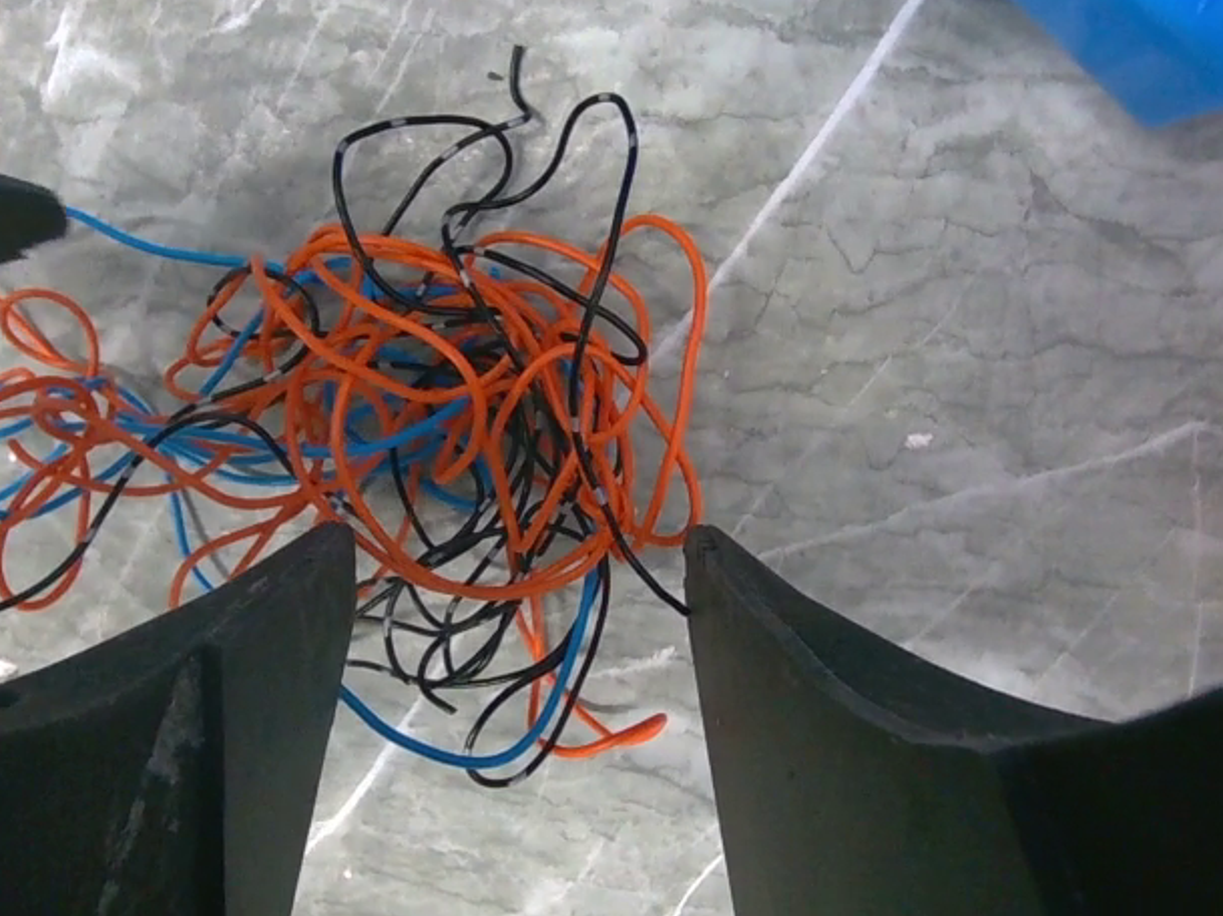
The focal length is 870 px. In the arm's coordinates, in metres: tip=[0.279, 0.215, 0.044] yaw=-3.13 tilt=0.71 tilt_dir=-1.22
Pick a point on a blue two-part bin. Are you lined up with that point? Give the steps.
Blue two-part bin: at (1197, 29)
Spot straight below the gripper: (548, 506)
Error right in the image ≈ 0.085 m
Error up in the image ≈ 0.072 m
Image right, in the arm's axes = (cos(yaw), sin(yaw)) = (cos(-3.13), sin(-3.13)) = (-1.000, -0.012)
Image up, in the arm's axes = (-sin(yaw), cos(yaw)) = (0.012, -1.000)
Move = error right * image right + error up * image up = 0.085 * (-1.000, -0.012) + 0.072 * (0.012, -1.000) = (-0.084, -0.073) m
Goal = tip + move = (0.279, 0.215) + (-0.084, -0.073) = (0.195, 0.142) m
Distance to move = sqrt((-0.084)^2 + (-0.073)^2) = 0.111 m
Lined up (within 0.02 m)? 0.111 >= 0.02, so no
